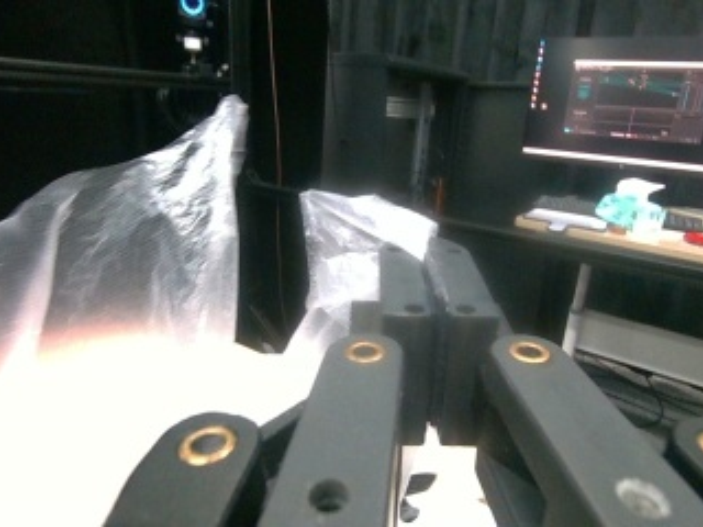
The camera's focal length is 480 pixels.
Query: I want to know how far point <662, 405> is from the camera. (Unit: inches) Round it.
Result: 64 in from the camera.
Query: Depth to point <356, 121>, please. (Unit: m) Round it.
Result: The depth is 1.55 m.
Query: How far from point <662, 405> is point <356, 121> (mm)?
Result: Close to 1464 mm.
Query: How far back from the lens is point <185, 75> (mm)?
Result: I'd estimate 1346 mm.
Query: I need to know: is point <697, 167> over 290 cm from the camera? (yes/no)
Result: No
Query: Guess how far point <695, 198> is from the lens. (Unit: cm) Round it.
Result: Its depth is about 136 cm.
